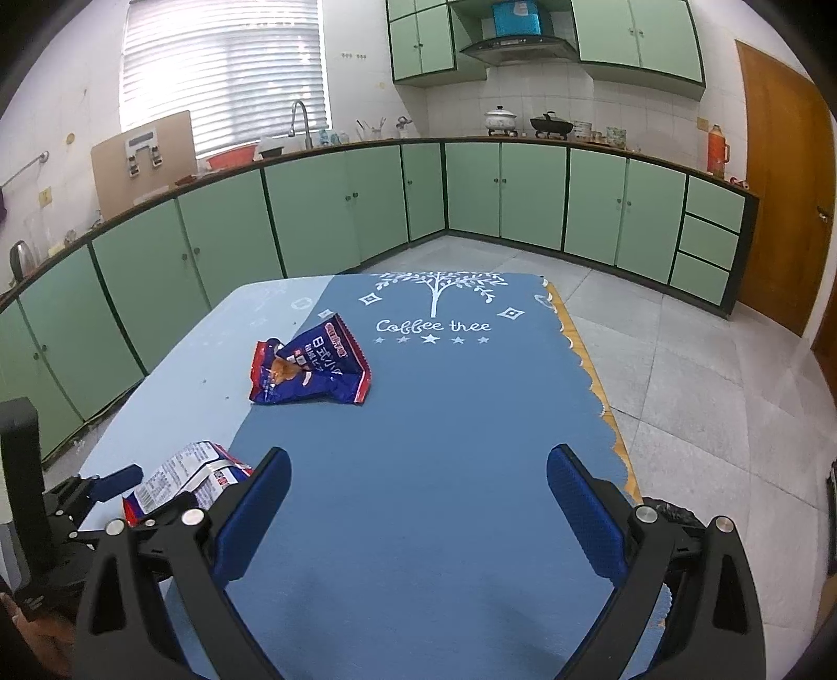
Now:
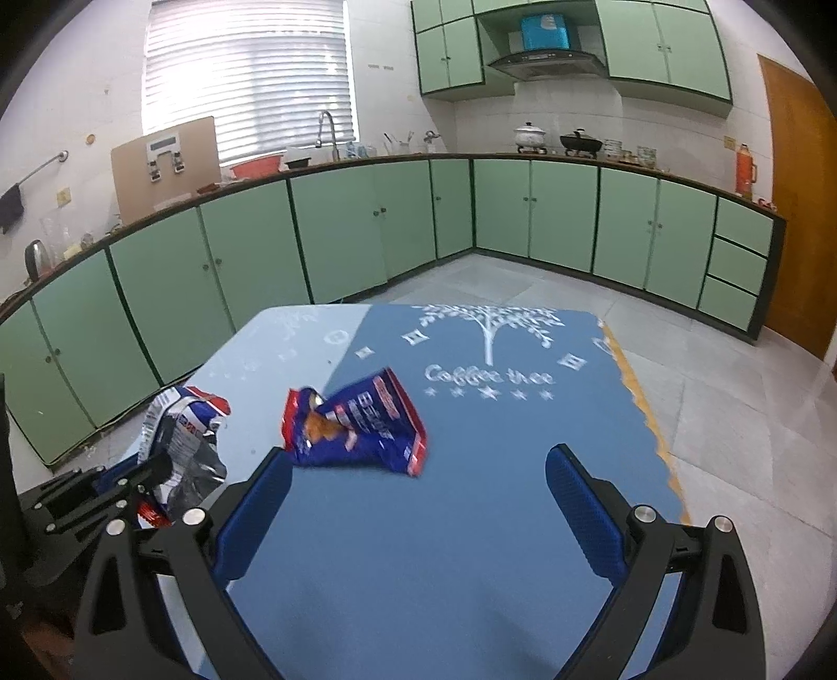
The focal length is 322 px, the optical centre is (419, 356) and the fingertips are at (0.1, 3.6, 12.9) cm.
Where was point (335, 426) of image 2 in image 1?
[294, 369]
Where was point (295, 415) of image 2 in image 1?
[262, 362]
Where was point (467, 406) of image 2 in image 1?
[411, 351]
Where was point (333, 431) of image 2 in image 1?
[293, 373]
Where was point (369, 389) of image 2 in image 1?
[321, 334]
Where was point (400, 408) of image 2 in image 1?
[348, 348]
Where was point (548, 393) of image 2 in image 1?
[484, 338]
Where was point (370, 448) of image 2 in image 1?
[323, 384]
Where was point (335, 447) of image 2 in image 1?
[294, 385]
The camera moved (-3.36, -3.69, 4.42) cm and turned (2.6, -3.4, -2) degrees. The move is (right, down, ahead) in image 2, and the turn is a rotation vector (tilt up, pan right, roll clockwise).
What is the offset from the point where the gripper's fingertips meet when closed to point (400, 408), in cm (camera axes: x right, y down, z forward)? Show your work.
In image 1: (348, 348)
Lens distortion: small
Corrected for the turn = (348, 348) rotated by (-2.6, 3.4, 2) degrees = (368, 361)
Disparity in y = 361 - 408 = -47 px
Pixels from centre = 361 - 356 = 5 px
Depth = (focal length · move down - pixels from centre · move ahead) / disparity = (322 · (-3.69) - 5 · 4.42) / (-47) = (-1188.18 - 22.1) / (-47) = -1210.28 / (-47) = 25.8 cm
Right of the camera = (x - centre x) · depth / focal length = (400 - 419) · 25.8 / 322 = -1.5 cm
Down from the camera = (y - centre y) · depth / focal length = (408 - 356) · 25.8 / 322 = 4.2 cm
From the fingertips = (right, down, depth) - fingertips = (-1.5, 4.2, 25.8) - (0.1, 3.6, 12.9) = (-1.6, 0.6, 12.9) cm
Between the fingers? no
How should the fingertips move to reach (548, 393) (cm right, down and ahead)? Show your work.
In image 1: (484, 338)
Lens distortion: too large to triangulate
Depth ≈ 29.3 cm
Right of the camera ≈ 12.5 cm
Down from the camera ≈ 3.5 cm
From the fingertips = (right, down, depth) - fingertips = (12.5, 3.5, 29.3) - (0.1, 3.6, 12.9) = (12.4, -0.1, 16.4) cm
Between the fingers? no
